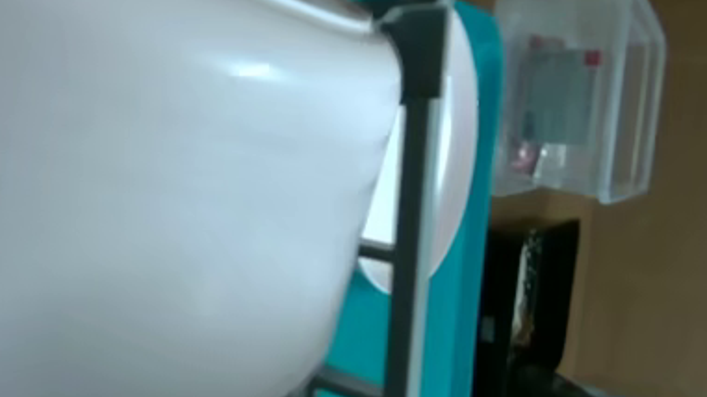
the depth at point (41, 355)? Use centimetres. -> 6.5
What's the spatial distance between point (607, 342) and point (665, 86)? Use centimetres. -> 46.9
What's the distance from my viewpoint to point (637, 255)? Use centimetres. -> 110.2
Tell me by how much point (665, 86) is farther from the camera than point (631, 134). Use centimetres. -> 27.0
